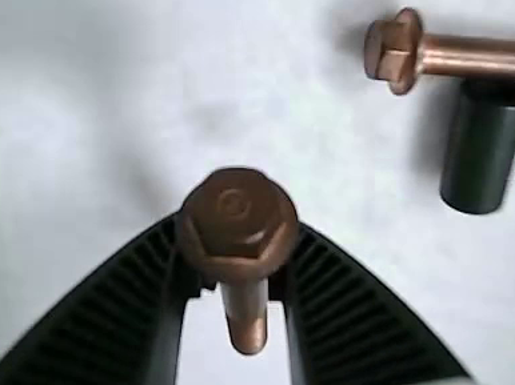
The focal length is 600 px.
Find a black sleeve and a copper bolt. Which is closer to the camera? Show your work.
Black sleeve: at (484, 144), depth ~ 15.4 cm
Copper bolt: at (238, 212), depth ~ 10.4 cm
Comparison: 10.4 < 15.4
Closer: copper bolt
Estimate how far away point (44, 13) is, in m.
0.148
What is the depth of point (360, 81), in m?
0.161
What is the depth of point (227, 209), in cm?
10.5
